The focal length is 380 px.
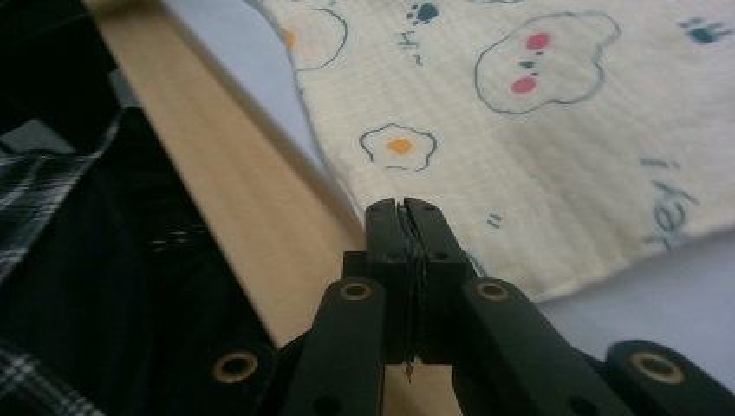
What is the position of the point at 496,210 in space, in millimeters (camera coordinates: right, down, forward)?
(47, 1, 137)

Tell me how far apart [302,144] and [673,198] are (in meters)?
0.142

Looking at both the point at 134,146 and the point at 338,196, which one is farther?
the point at 134,146

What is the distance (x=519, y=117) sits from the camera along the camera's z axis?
0.548 feet

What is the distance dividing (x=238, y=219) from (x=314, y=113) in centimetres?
6.3

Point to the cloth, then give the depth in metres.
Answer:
(536,130), 0.161 metres

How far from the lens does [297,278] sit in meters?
0.158

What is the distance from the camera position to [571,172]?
139mm

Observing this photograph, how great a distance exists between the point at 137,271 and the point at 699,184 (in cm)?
28.7

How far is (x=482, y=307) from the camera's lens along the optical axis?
67mm

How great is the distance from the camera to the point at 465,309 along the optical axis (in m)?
0.069

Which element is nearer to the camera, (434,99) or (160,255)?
(434,99)

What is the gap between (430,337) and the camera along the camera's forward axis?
8.0 cm

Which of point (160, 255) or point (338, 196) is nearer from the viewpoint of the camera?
point (338, 196)

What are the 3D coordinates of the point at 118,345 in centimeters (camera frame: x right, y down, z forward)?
(-14.2, 7.9, 21.5)

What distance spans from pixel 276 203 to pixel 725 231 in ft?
0.547

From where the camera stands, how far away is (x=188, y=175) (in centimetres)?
20.2

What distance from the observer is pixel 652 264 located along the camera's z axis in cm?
11.5
